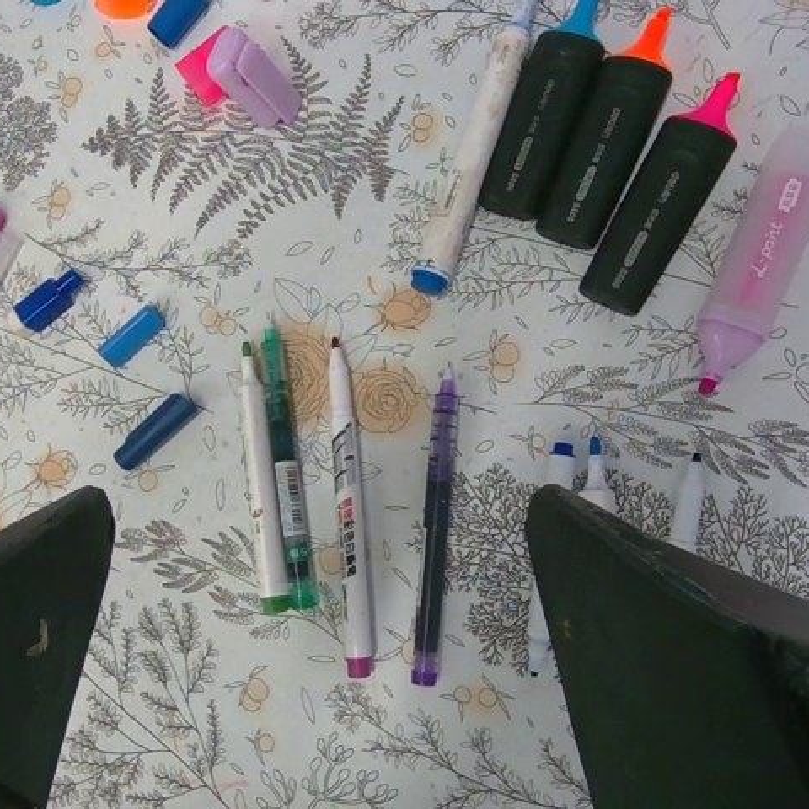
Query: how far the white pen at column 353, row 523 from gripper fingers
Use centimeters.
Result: ~13.8 centimeters
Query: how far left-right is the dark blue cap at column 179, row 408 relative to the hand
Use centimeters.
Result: Left by 6.0 centimeters
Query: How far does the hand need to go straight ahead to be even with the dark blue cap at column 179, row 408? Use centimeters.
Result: ~11.8 centimeters
